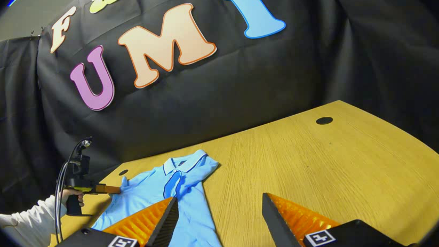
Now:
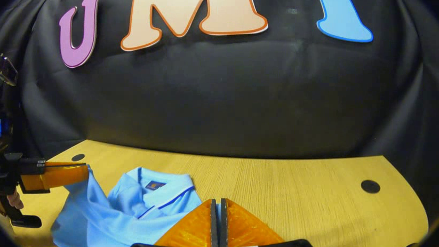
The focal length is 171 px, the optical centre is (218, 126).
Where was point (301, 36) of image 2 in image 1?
[237, 45]
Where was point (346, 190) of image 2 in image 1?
[305, 128]
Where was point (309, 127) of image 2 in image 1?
[267, 99]
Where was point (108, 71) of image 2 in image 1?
[130, 104]
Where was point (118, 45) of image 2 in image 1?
[133, 85]
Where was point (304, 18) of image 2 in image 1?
[236, 33]
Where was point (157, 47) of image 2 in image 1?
[159, 81]
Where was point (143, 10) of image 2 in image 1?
[140, 59]
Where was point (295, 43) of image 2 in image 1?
[236, 51]
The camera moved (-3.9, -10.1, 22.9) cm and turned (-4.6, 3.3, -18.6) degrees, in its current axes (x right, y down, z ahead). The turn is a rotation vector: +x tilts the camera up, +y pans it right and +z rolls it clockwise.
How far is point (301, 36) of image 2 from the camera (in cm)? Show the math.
Match in image 1: (237, 45)
Lens distortion: too large to triangulate
Depth by eye ≈ 29.1 cm
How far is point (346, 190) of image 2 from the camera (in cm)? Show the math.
Match in image 1: (305, 128)
Lens distortion: too large to triangulate
Depth by eye ≈ 25.3 cm
